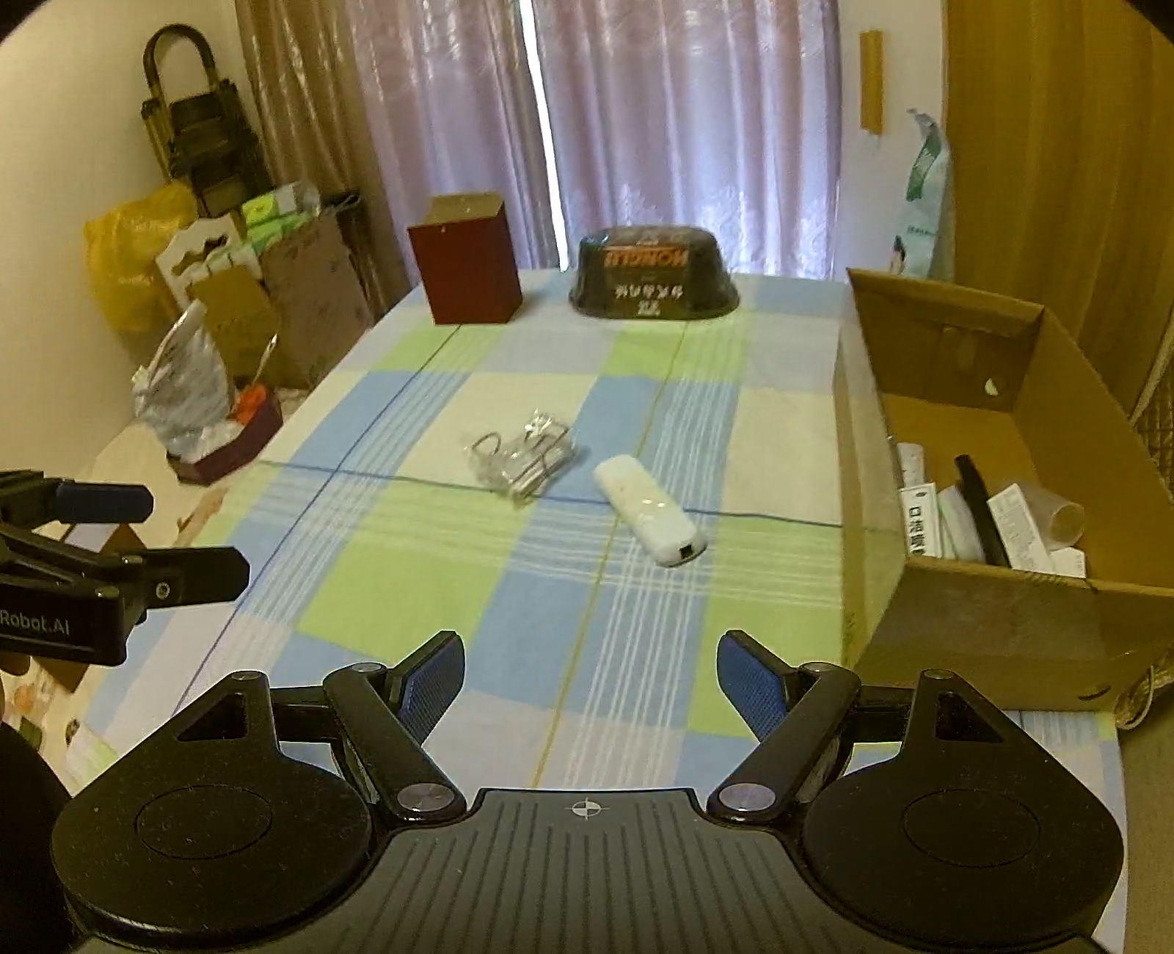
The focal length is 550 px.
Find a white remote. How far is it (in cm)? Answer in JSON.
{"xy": [662, 528], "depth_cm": 38.3}
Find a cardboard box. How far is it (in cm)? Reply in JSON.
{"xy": [947, 369], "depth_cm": 43.2}
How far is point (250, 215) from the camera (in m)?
1.166
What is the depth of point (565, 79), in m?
1.169
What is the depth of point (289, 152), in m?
1.459
